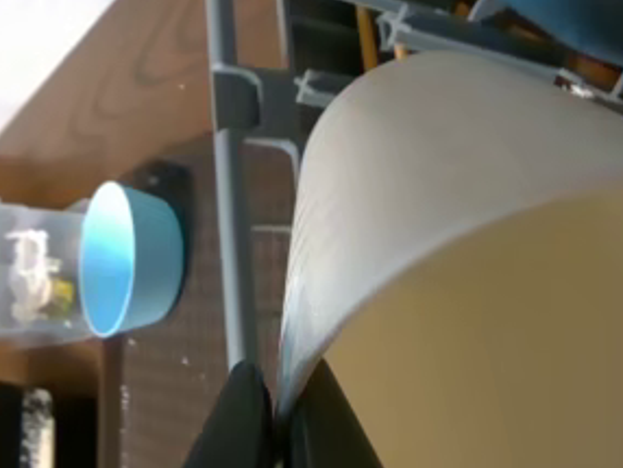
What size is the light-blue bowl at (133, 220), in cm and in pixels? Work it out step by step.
True span ≈ 10.3 cm
Opposite edges: (126, 329), (136, 190)
Span in the image = √((136 - 126)² + (329 - 190)²) = 139 px
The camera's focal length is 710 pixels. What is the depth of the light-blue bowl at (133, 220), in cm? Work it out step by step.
Depth = focal length · true span / span in the image = 710 · 10.3 / 139 = 52.6 cm
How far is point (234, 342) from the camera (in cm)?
28.0
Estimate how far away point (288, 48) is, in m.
0.337
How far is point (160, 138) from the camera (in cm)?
60.5
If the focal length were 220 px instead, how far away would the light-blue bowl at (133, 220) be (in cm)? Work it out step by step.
Depth = focal length · true span / span in the image = 220 · 10.3 / 139 = 16.3 cm
